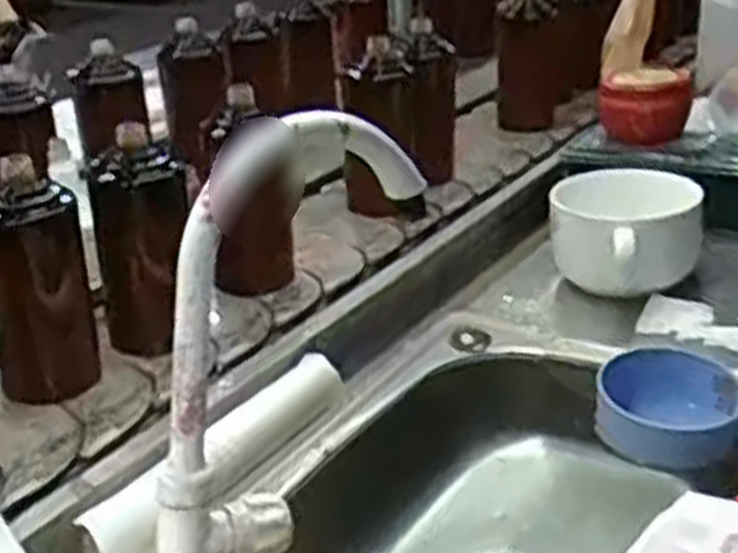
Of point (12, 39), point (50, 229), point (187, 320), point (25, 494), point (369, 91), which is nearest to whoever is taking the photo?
point (187, 320)

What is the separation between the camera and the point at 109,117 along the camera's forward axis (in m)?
1.19

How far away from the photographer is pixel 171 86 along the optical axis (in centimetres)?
127.9

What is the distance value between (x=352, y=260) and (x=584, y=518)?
1.193ft

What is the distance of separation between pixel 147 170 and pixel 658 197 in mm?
512

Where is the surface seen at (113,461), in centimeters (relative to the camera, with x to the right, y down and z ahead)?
(-17.9, 12.9, 73.7)

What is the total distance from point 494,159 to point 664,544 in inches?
33.40

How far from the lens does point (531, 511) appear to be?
83.6 centimetres

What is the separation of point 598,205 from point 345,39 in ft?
2.08

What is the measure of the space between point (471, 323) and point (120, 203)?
34.1 cm

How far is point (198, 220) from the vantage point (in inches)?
23.46

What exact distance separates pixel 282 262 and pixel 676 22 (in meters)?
1.10

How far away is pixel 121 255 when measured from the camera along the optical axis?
0.90 m

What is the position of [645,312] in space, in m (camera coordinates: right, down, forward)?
(0.264, 0.034, 1.003)

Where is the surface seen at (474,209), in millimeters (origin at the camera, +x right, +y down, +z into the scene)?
(117, -75, 1173)

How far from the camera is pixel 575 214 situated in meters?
1.03

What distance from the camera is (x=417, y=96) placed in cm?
117.9

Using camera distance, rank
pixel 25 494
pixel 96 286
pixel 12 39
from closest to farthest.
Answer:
pixel 25 494, pixel 96 286, pixel 12 39

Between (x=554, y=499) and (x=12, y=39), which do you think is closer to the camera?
(x=554, y=499)

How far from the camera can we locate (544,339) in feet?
3.14

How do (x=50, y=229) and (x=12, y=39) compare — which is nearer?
(x=50, y=229)

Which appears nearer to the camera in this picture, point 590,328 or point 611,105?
point 590,328

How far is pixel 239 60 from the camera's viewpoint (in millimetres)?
1405
